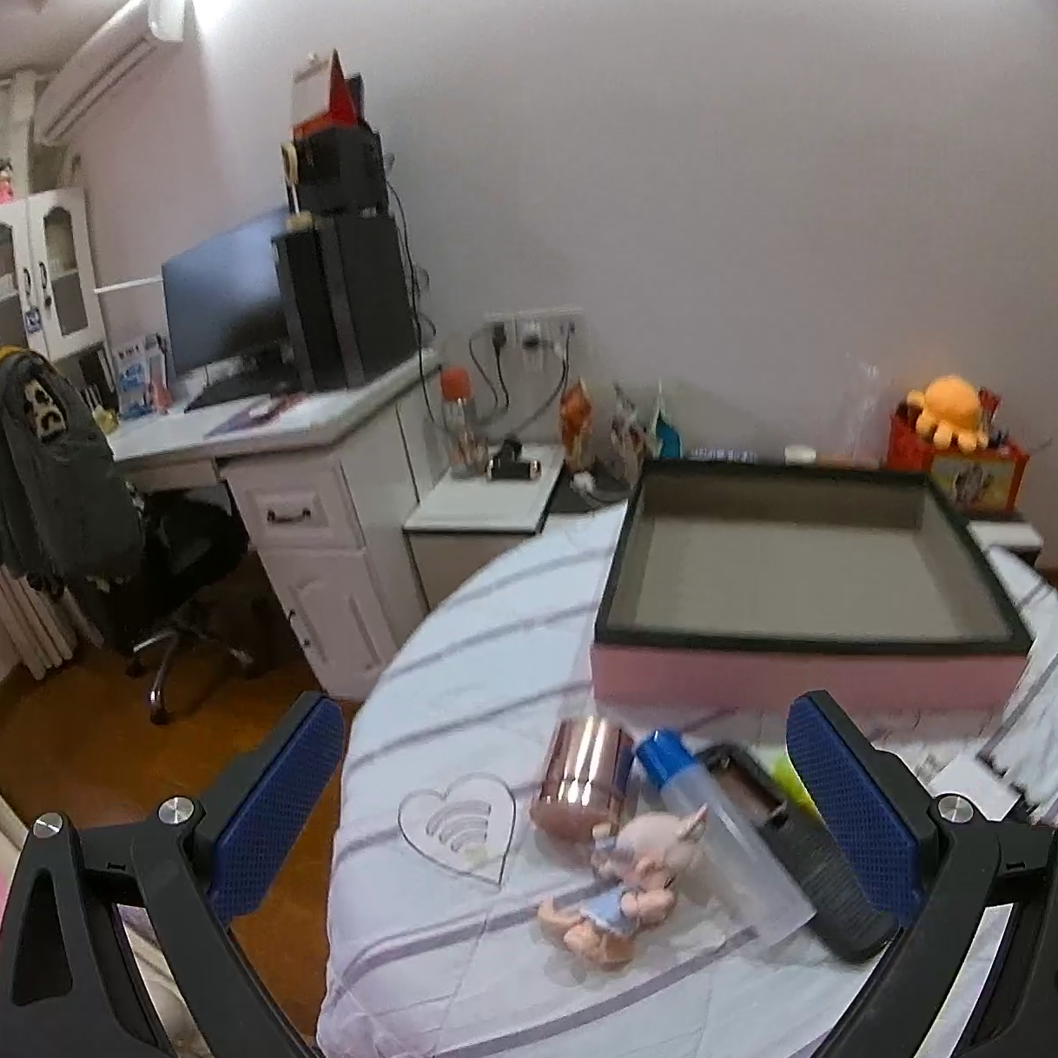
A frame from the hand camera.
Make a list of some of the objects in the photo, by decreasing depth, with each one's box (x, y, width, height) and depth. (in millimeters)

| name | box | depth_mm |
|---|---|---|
| black office chair | [69, 493, 190, 232] | 1168 |
| black computer monitor | [162, 208, 126, 168] | 1114 |
| red box | [885, 403, 143, 111] | 932 |
| orange octopus plush | [906, 375, 83, 78] | 912 |
| pink open box | [592, 460, 439, 251] | 388 |
| white heart-shaped coaster | [398, 773, 118, 113] | 244 |
| rose gold metal can | [530, 717, 104, 126] | 232 |
| pig figurine | [539, 808, 169, 159] | 188 |
| clear plastic tube | [638, 731, 177, 215] | 184 |
| black handheld device | [698, 743, 200, 219] | 167 |

